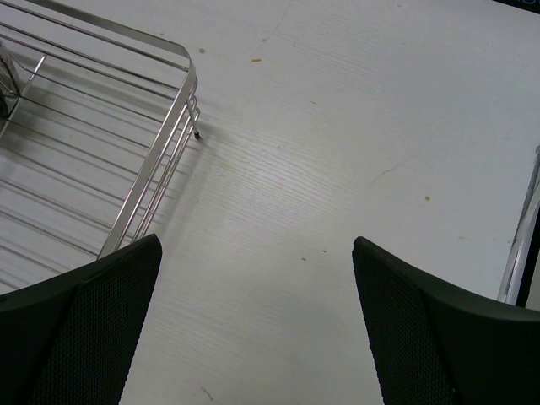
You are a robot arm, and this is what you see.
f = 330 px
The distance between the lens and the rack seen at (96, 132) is 377 millimeters.
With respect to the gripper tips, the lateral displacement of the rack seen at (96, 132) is 195 millimeters left.
